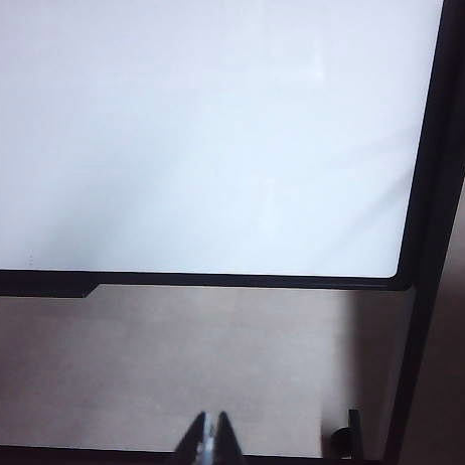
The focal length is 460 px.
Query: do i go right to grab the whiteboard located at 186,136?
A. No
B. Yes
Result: A
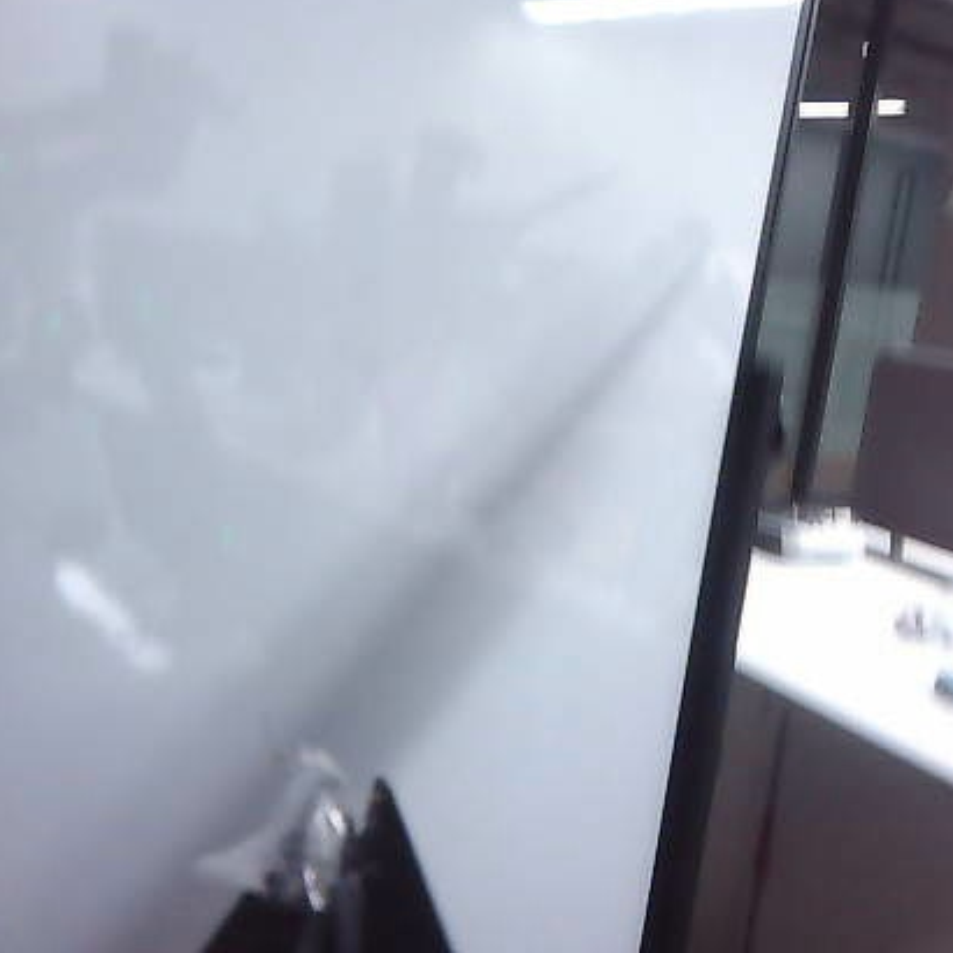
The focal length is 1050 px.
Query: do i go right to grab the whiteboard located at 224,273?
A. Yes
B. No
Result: B
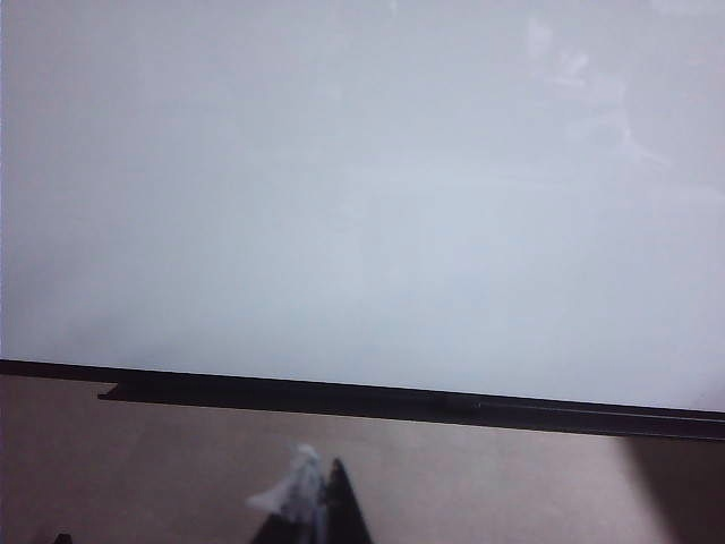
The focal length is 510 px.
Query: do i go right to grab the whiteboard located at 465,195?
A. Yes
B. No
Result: A
